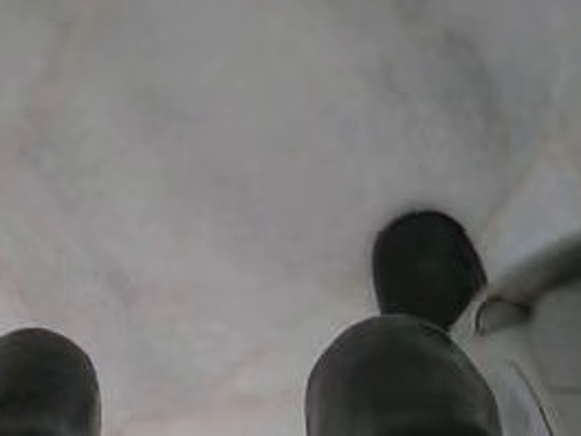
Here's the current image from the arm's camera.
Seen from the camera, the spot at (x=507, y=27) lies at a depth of 60 cm.
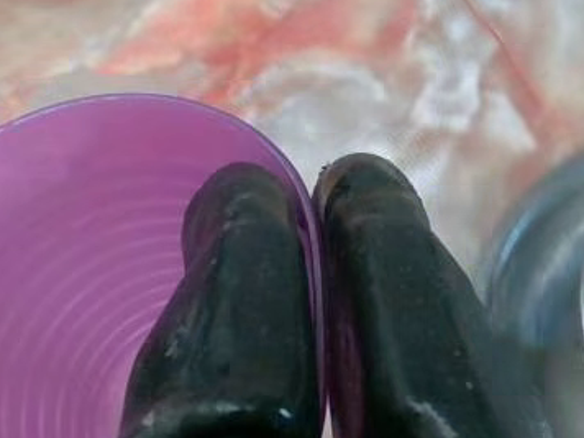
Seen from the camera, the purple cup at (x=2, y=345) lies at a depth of 12 cm.
